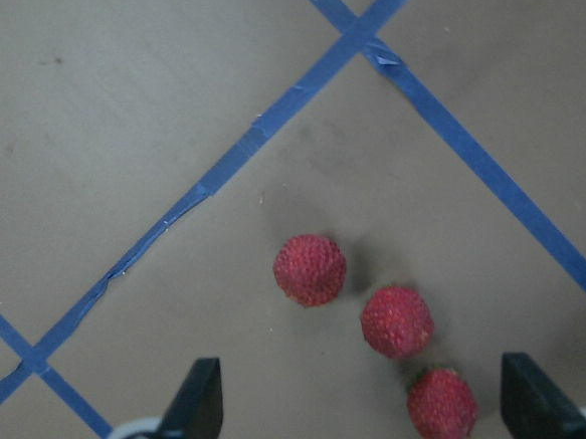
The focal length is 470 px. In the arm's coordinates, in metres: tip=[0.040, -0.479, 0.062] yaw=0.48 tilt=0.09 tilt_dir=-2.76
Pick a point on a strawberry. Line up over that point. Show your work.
Strawberry: pixel (309, 267)
Going straight down, the gripper lands at: (361, 320)
Offset right in the image ≈ -0.021 m
Offset up in the image ≈ 0.028 m
Image right, in the arm's axes = (cos(yaw), sin(yaw)) = (cos(0.48), sin(0.48)) = (0.887, 0.462)
Image up, in the arm's axes = (-sin(yaw), cos(yaw)) = (-0.462, 0.887)
Move = offset right × image right + offset up × image up = -0.021 × (0.887, 0.462) + 0.028 × (-0.462, 0.887) = (-0.032, 0.015) m
New position = tip + move = (0.040, -0.479) + (-0.032, 0.015) = (0.008, -0.464) m
Distance to move = √((-0.032)² + 0.015²) = 0.035 m
Already lined up (within 0.02 m)? 0.035 ≥ 0.02, so no
